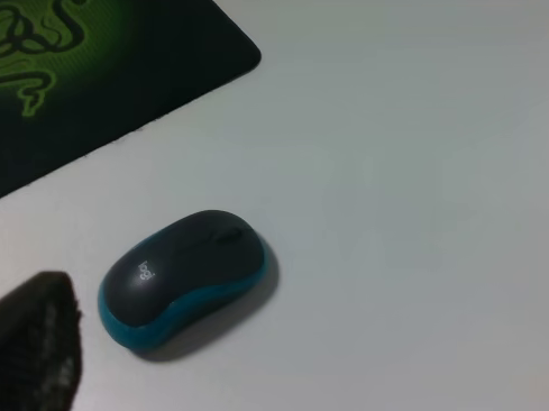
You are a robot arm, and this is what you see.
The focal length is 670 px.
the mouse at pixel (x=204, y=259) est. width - 0.054 meters
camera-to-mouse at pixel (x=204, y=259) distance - 0.378 meters
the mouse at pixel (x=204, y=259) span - 0.097 meters
